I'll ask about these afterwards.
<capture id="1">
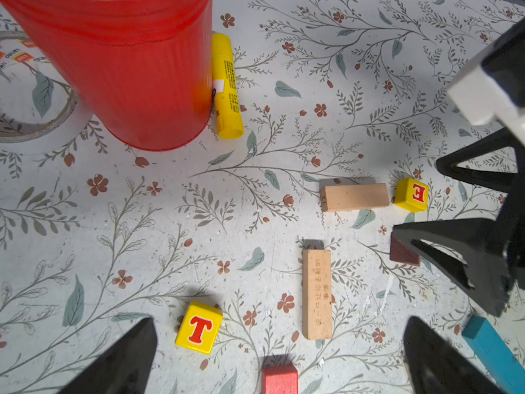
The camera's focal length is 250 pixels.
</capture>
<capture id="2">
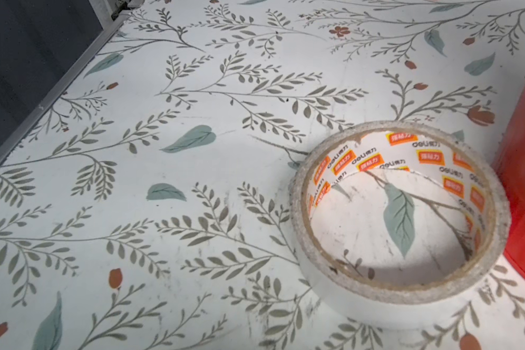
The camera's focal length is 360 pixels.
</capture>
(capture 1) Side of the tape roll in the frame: left.
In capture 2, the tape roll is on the right.
